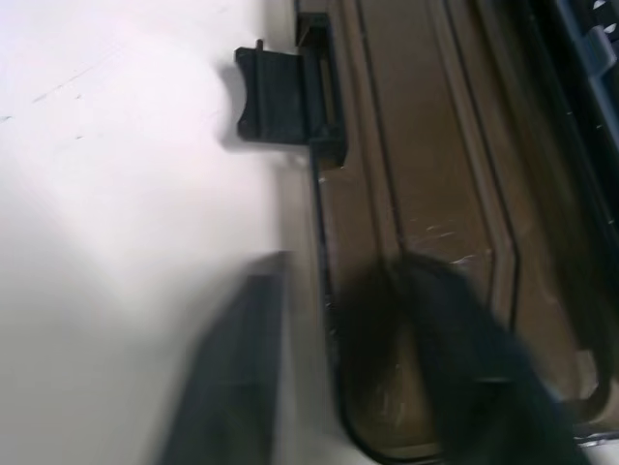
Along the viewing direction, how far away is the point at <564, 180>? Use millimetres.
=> around 113 mm
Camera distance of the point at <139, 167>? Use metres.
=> around 0.11 m
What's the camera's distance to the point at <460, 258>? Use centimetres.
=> around 10 cm
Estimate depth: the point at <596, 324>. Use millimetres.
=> around 101 mm
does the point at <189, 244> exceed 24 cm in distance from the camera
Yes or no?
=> no
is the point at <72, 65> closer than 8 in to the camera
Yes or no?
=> yes
